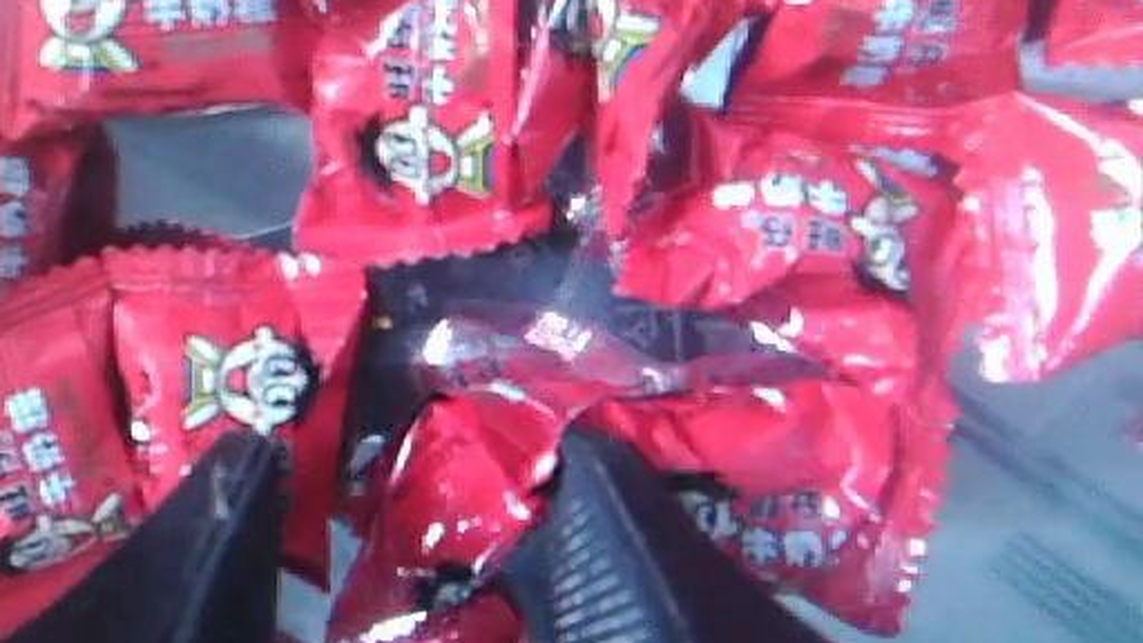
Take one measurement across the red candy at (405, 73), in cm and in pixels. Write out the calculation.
Real span ≈ 2.3 cm
Opposite edges: (313, 83), (515, 63)
Span in the image = sqrt((515 - 313)^2 + (83 - 63)^2) = 203 px
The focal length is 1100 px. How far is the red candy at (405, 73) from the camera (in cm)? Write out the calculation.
Distance from the camera = focal length * real span / span in the image = 1100 * 2.3 / 203 = 12.5 cm
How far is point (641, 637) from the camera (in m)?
0.083
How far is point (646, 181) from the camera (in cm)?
11.8
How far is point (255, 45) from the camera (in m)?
0.123
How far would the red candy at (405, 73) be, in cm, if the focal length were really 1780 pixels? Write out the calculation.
Distance from the camera = focal length * real span / span in the image = 1780 * 2.3 / 203 = 20.2 cm
